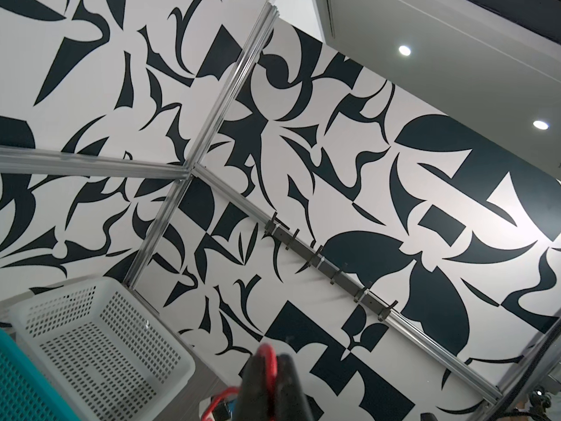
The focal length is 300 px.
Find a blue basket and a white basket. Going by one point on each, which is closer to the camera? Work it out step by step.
Blue basket: pixel (11, 404), depth ~ 52.0 cm
White basket: pixel (99, 345), depth ~ 75.0 cm
Comparison: 52.0 < 75.0
Closer: blue basket
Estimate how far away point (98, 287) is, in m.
0.788
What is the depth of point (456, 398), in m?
0.767
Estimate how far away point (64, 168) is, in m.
0.558
